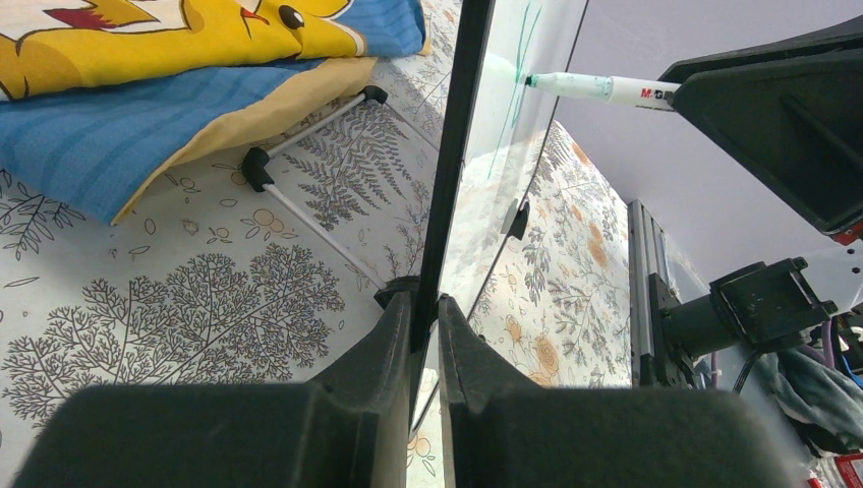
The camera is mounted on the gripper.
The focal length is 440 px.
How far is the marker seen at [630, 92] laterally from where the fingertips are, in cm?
Centering the tool tip on the marker seen at [630, 92] calls for a sideways translation of 7.4 cm to the right.

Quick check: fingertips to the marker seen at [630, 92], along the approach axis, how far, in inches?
Along the tool axis, the marker seen at [630, 92] sits beyond the tool tip by 2.5 in.

